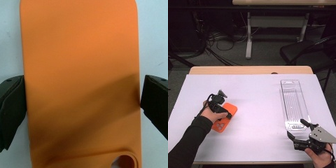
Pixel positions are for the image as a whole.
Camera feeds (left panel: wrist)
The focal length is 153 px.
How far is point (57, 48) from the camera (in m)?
0.085
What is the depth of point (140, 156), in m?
0.095
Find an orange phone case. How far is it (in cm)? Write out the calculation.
Position in the image: (80, 84)
Edges: (25, 85), (139, 82)
Size in pixels = √((139 - 25)² + (85 - 82)²) = 114 px
Actual size ≈ 6.7 cm
Depth = focal length × actual size / size in pixels = 153 × 6.7 / 114 = 9.0 cm
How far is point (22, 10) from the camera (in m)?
0.082
